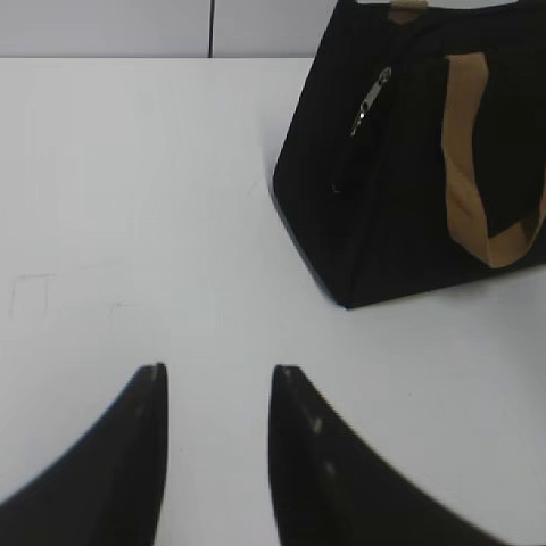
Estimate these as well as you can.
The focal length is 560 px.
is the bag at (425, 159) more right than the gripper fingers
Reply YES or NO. YES
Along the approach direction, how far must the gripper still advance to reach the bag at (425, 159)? 23.5 centimeters along the approach axis.
